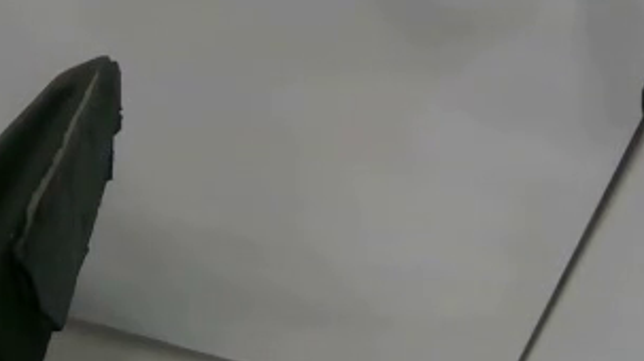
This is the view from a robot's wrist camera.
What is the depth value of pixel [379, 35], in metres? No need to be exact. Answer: Around 0.27 m.
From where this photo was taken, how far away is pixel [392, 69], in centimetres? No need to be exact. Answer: About 28 cm from the camera.
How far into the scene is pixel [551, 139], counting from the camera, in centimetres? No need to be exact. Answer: The camera is 29 cm from pixel [551, 139].
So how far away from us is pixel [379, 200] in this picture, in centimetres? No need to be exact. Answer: 36 cm.
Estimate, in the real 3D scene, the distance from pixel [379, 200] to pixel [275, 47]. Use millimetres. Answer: Around 113 mm.
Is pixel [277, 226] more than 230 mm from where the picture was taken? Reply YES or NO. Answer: YES
